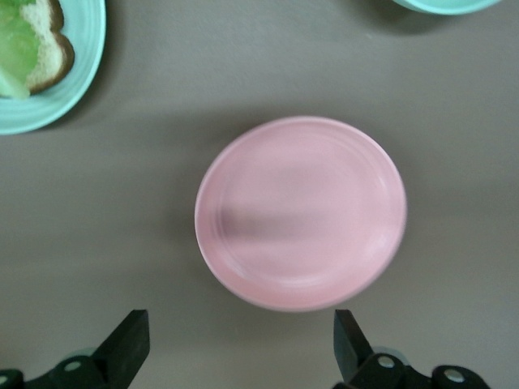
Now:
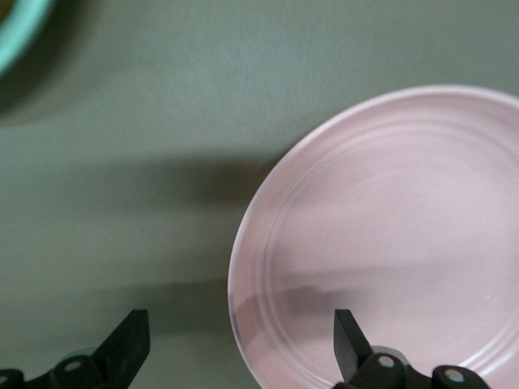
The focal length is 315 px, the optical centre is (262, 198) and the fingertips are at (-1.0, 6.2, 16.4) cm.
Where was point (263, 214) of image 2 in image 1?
[221, 171]
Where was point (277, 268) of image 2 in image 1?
[227, 201]
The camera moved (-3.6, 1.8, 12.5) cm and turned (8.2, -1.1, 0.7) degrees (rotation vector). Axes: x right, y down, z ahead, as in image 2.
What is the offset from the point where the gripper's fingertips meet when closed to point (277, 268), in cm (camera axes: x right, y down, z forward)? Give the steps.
Match in image 1: (227, 201)
Lens distortion: small
With the camera's turn undone = (227, 201) rotated by (-8.2, 1.1, -0.7) degrees = (233, 247)
Parallax in x = 233 - 277 = -44 px
Pixels from centre = 233 - 262 = -29 px
Depth = (focal length · move right - pixels from centre · move ahead) / parallax = (315 · (-3.6) - (-29) · 12.5) / (-44) = (-1134 - (-362.5)) / (-44) = -771.5 / (-44) = 17.5 cm
Right of the camera = (x - centre x) · depth / focal length = (277 - 262) · 17.5 / 315 = 0.8 cm
Down from the camera = (y - centre y) · depth / focal length = (268 - 198) · 17.5 / 315 = 3.9 cm
From the fingertips = (right, down, depth) - fingertips = (0.8, 3.9, 17.5) - (-1.0, 6.2, 16.4) = (1.8, -2.3, 1.1) cm
Between the fingers? no
